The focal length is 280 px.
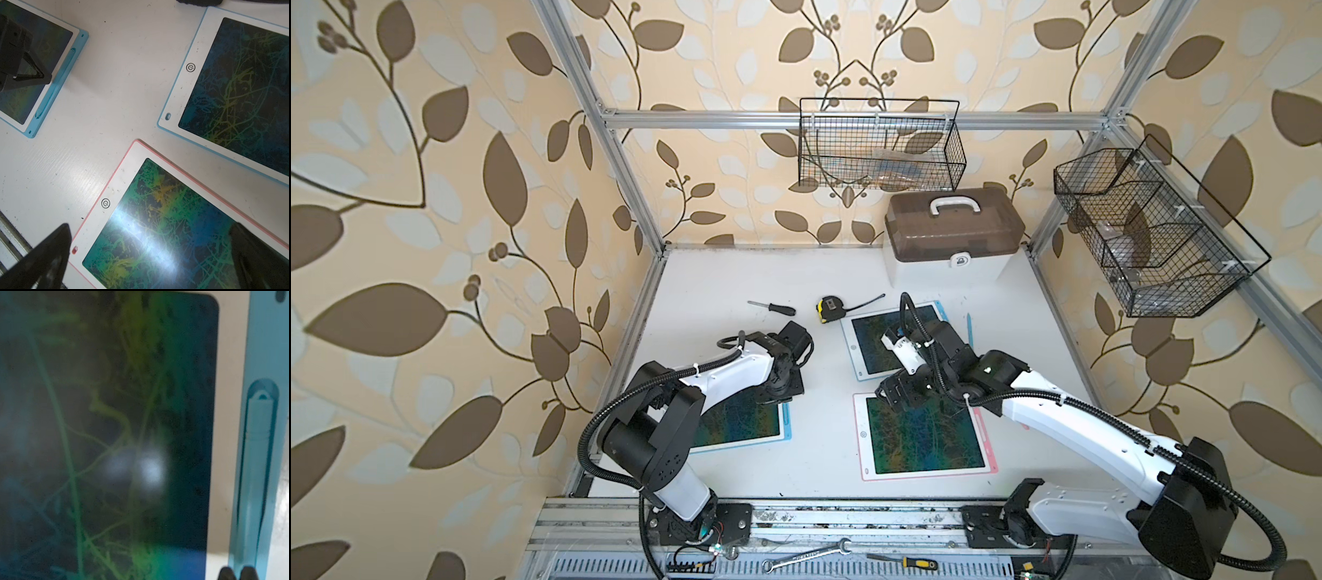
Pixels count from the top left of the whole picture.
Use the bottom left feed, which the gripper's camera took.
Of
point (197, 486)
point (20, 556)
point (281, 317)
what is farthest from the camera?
point (20, 556)

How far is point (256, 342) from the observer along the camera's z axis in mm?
76

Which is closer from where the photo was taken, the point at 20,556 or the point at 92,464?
the point at 92,464

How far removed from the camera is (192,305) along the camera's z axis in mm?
77

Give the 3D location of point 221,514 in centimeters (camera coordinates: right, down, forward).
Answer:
(2.8, 2.7, 9.9)

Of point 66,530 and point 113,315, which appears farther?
point 66,530

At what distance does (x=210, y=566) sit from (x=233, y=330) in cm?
8.3

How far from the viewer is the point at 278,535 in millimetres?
101

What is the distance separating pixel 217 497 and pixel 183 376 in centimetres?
4.2

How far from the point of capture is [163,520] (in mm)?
105

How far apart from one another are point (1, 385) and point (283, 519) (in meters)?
0.10

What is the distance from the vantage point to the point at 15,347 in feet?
0.30

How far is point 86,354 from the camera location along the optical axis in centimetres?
8.8

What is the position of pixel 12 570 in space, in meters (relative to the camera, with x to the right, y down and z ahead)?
(-0.045, 0.047, 0.126)

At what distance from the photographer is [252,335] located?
0.249 feet

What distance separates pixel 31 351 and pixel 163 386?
1.46 inches

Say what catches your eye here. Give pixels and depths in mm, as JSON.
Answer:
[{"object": "blue-framed writing tablet", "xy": [272, 327], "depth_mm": 73}, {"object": "light-blue stylus", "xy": [257, 452], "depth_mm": 88}]

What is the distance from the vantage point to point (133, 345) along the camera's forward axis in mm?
84
